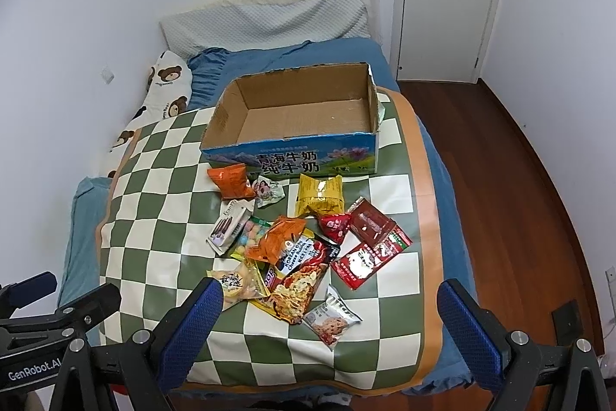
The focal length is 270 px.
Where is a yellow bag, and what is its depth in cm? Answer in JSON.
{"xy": [321, 194], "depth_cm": 46.3}
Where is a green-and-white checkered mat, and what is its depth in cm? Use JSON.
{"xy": [159, 179], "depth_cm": 55.3}
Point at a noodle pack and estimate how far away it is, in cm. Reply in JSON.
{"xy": [299, 278], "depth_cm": 41.2}
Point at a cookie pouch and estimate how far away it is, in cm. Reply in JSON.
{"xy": [331, 319], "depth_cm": 38.2}
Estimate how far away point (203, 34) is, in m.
1.425
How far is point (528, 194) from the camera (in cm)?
137.1
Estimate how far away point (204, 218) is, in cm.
50.3
